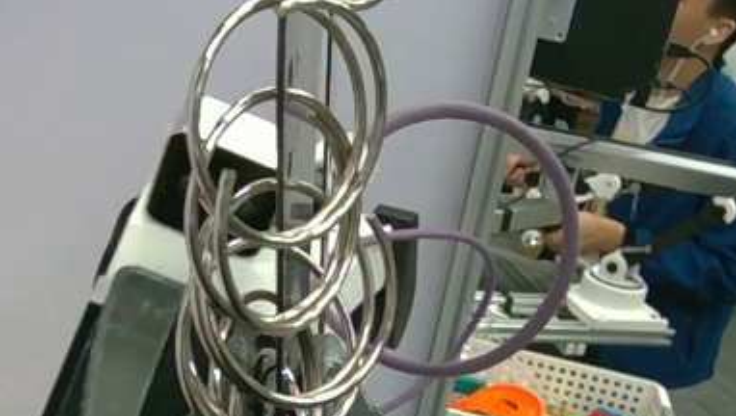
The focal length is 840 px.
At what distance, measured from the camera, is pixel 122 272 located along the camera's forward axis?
0.252 meters

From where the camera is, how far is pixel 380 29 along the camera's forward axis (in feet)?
2.609

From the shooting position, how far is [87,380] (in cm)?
23.1

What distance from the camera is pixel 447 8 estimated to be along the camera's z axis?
80.8 cm

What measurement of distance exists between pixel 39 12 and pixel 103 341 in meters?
0.552

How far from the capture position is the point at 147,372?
0.241m

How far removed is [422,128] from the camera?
2.762ft

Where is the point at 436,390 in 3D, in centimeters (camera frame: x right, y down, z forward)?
(7.4, 20.6, 94.3)

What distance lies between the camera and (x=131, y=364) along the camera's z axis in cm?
23.9

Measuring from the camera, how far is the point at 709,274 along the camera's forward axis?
146.2cm

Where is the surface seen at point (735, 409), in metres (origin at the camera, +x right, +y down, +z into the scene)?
(1.265, 0.704, 2.986)

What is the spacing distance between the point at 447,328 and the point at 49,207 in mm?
433

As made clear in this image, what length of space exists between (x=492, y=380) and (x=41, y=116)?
0.757 m

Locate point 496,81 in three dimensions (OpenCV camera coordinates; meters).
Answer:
(0.122, -0.122, 0.834)

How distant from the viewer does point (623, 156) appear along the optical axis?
3.420 ft

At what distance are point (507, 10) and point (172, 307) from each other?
633mm
